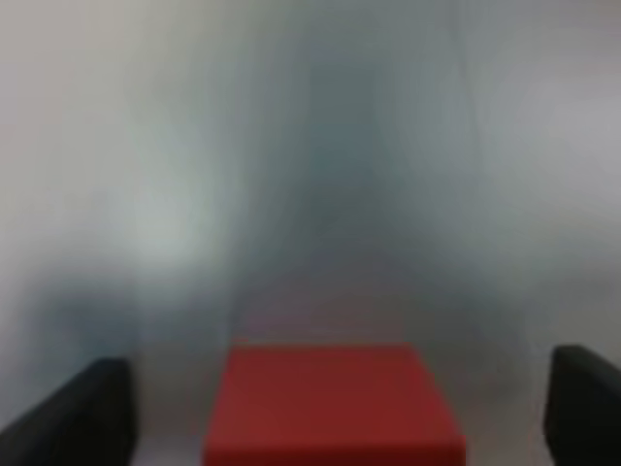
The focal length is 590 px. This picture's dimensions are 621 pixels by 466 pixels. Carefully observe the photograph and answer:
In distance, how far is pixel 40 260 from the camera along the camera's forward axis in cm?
11.5

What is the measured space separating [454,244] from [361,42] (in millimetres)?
44

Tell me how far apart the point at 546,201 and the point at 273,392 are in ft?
0.220

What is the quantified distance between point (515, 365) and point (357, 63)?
70 millimetres

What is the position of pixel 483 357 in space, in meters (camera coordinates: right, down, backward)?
(0.036, 0.026, -0.125)

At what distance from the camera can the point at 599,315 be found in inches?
4.94

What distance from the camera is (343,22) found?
11.3 centimetres

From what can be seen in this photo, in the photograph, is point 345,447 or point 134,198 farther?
point 134,198

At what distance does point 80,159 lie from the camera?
0.371 feet

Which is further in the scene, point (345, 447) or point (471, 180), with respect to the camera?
point (471, 180)

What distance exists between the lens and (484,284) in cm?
12.3

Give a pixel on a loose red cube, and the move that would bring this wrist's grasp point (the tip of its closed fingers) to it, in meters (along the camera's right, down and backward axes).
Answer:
(336, 388), offset (0.002, -0.003, 0.018)

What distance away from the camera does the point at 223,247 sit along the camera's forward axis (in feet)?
0.385

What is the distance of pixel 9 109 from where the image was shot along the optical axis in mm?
110

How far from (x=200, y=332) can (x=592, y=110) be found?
0.296 feet

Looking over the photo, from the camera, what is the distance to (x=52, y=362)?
0.387 ft

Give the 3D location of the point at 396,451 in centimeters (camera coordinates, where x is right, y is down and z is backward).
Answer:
(1.2, 3.1, -8.5)
